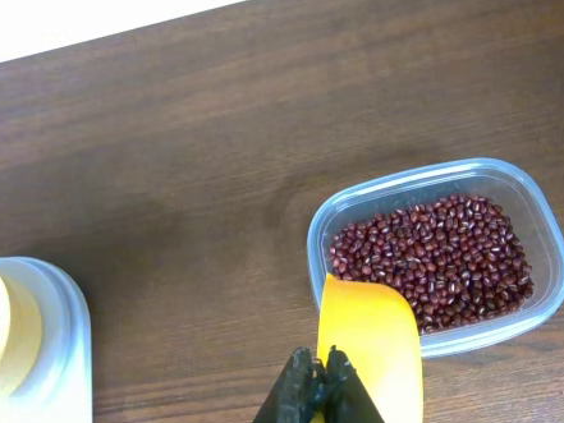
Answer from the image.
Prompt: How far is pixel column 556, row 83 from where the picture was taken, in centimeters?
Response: Close to 36.3 centimeters.

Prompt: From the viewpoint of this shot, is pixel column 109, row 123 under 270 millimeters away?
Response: No

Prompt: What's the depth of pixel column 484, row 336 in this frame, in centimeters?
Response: Its depth is about 23.8 centimeters.

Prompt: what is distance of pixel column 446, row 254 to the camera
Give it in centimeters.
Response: Estimated at 28.8 centimeters.

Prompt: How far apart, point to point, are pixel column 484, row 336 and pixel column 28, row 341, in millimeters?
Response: 309 millimeters

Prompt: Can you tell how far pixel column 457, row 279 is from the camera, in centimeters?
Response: Looks like 28.1 centimeters.

